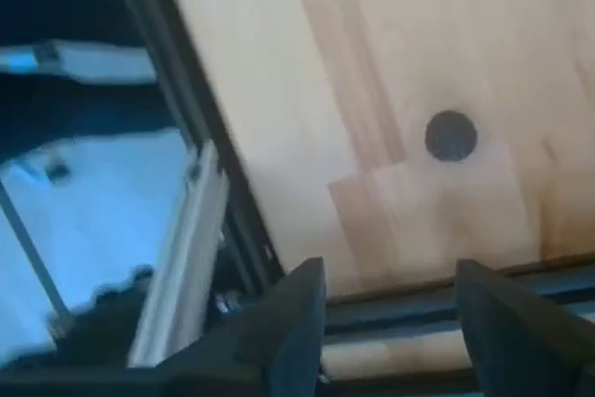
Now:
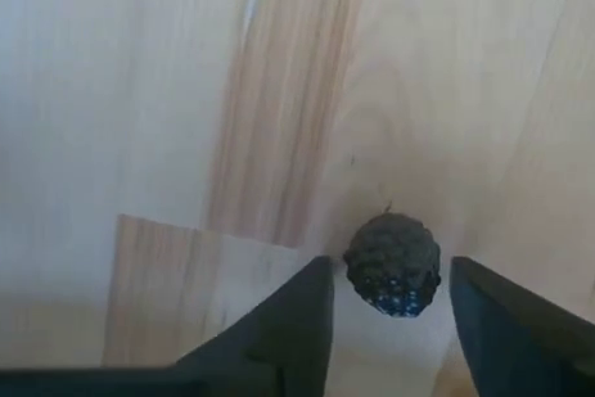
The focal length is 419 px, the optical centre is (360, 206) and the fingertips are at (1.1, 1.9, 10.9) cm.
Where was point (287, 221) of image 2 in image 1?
[393, 149]
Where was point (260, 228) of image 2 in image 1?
[384, 159]
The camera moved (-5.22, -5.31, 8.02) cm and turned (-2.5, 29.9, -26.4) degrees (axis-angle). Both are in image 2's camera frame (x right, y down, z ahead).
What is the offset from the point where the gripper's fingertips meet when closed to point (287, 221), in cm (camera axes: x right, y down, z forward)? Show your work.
Same point in image 1: (393, 149)
Lens distortion: small
With the camera's turn undone = (393, 149) rotated by (2.5, -29.9, 26.4) degrees = (200, 94)
Parallax in y = 94 - 221 = -127 px
Pixels from centre = 94 - 206 = -112 px
Depth = (focal length * move down - pixels from centre * move ahead) / parallax = (419 * (-5.31) - (-112) * 8.02) / (-127) = (-2224.89 - (-898.24)) / (-127) = -1326.65 / (-127) = 10.4 cm
Right of the camera = (x - centre x) * depth / focal length = (287 - 360) * 10.4 / 419 = -1.8 cm
Down from the camera = (y - centre y) * depth / focal length = (221 - 206) * 10.4 / 419 = 0.4 cm
Offset = (right, down, depth) - fingertips = (-1.8, 0.4, 10.4) - (1.1, 1.9, 10.9) = (-2.9, -1.5, -0.5) cm
Is that point where the fingertips would close? maybe
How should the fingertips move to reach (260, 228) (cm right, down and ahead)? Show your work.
Same point in image 1: (384, 159)
Lens distortion: small
With the camera's turn undone = (384, 159) rotated by (2.5, -29.9, 26.4) degrees = (185, 98)
Parallax in y = 98 - 228 = -130 px
Pixels from centre = 98 - 206 = -108 px
Depth = (focal length * move down - pixels from centre * move ahead) / parallax = (419 * (-5.31) - (-108) * 8.02) / (-130) = (-2224.89 - (-866.16)) / (-130) = -1358.73 / (-130) = 10.5 cm
Right of the camera = (x - centre x) * depth / focal length = (260 - 360) * 10.5 / 419 = -2.5 cm
Down from the camera = (y - centre y) * depth / focal length = (228 - 206) * 10.5 / 419 = 0.6 cm
Offset = (right, down, depth) - fingertips = (-2.5, 0.6, 10.5) - (1.1, 1.9, 10.9) = (-3.6, -1.3, -0.4) cm
Is that point where the fingertips would close? maybe
